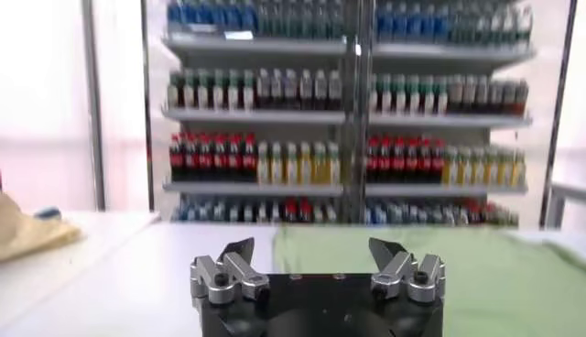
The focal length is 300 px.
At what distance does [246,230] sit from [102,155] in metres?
1.902

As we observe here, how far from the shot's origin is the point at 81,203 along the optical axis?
206.7cm

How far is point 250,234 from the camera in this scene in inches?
25.30

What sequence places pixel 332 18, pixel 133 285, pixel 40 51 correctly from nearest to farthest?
pixel 133 285 < pixel 332 18 < pixel 40 51

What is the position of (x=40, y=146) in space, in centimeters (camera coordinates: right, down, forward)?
(-167.7, -17.6, 198.9)

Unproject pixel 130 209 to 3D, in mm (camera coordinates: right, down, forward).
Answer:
(-1200, 264, 2220)

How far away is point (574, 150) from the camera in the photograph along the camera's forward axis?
220.5 centimetres

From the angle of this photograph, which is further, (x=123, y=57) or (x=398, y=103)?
(x=123, y=57)

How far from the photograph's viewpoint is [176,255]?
0.536 m

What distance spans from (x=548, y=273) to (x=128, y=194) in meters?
2.369

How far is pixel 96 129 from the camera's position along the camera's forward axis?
2041mm

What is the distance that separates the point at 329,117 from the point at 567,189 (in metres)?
1.101

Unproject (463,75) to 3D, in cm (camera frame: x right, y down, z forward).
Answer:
(102.8, -58.8, 180.4)

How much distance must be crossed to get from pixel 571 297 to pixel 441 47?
1.398 metres

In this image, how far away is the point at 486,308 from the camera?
15.96 inches

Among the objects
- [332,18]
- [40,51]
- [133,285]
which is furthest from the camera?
[40,51]

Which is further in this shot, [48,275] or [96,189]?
[96,189]

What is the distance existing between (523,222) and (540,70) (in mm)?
790

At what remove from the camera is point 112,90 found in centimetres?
209.4

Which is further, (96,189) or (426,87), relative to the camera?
(96,189)

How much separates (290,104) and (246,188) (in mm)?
468

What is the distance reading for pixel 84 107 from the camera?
6.570 feet

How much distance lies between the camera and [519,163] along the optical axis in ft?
5.120
